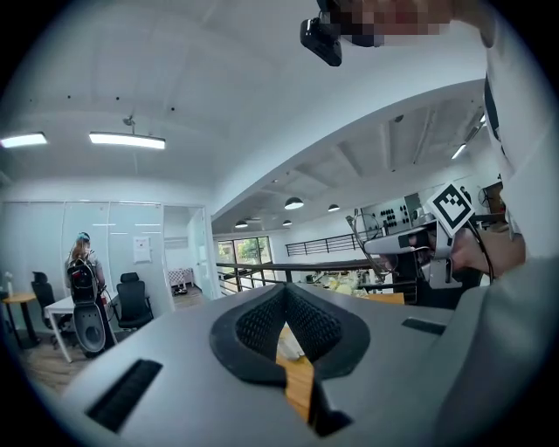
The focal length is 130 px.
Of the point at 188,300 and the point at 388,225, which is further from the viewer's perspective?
the point at 388,225

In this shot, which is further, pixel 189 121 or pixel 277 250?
pixel 277 250

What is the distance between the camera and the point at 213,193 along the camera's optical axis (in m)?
2.933

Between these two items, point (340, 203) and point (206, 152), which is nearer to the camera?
point (206, 152)

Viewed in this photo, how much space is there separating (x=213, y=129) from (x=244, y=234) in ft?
16.983

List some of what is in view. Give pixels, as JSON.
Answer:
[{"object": "table", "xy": [300, 386]}, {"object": "case", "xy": [289, 345]}]

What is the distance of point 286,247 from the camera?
9160mm

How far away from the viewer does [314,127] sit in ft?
3.842

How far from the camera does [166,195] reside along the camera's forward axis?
87.94 inches

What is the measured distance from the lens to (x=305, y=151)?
1298 millimetres

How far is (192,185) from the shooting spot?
267.9cm

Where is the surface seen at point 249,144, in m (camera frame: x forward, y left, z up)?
(1.948, 0.524, 1.274)

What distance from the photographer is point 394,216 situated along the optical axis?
6.473 meters

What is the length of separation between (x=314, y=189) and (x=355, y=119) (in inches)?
214.04

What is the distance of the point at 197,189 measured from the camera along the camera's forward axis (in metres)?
2.756

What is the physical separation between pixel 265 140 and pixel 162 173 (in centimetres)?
242.6

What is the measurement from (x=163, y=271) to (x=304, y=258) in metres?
7.513

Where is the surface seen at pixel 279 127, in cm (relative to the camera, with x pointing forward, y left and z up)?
(150.4, 3.0, 122.9)
